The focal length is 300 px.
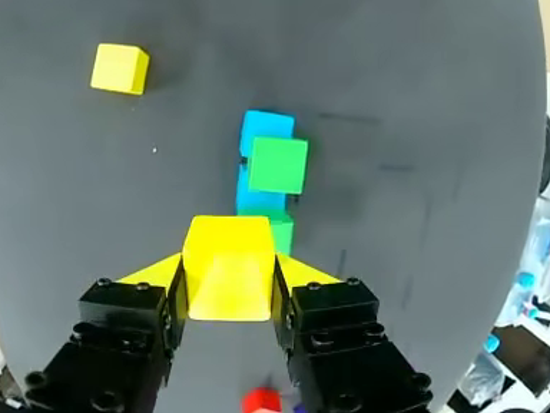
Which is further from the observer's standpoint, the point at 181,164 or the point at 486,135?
the point at 486,135

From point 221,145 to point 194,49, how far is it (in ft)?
0.24

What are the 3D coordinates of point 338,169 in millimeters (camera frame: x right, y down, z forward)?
(50, -28, 234)

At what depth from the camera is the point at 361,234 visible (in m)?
0.25

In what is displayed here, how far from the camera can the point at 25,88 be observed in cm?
17.3

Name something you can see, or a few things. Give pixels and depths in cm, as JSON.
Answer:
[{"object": "blue cube", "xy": [267, 126], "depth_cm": 18.6}, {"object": "green cube", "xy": [278, 165], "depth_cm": 16.6}, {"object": "yellow cube", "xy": [231, 267], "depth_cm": 9.7}]

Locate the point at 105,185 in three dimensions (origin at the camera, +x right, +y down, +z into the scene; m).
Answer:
(-0.131, -0.012, 0.209)

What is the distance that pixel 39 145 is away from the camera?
190 mm

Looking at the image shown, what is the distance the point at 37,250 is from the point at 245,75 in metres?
0.24

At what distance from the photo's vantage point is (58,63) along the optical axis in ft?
0.57

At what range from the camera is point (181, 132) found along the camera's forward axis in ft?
0.68

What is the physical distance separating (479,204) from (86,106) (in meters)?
0.38

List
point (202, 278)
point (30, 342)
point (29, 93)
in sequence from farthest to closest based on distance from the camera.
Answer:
point (30, 342), point (29, 93), point (202, 278)

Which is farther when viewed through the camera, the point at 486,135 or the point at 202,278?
the point at 486,135

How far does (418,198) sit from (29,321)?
419 mm

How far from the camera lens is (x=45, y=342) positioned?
0.812ft

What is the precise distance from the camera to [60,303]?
9.23 inches

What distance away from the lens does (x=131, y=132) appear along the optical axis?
201mm
